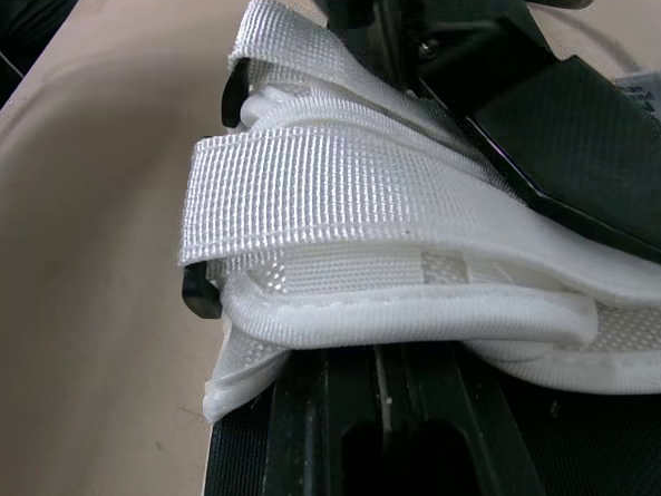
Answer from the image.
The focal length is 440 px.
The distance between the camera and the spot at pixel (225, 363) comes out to 2.8 in.
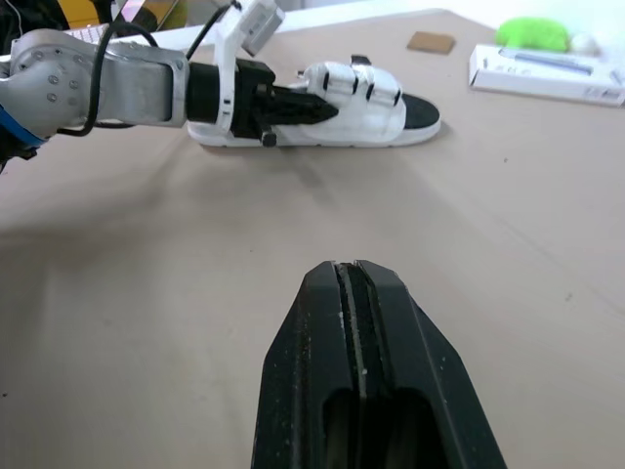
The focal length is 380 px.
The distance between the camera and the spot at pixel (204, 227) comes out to 11.8 in.
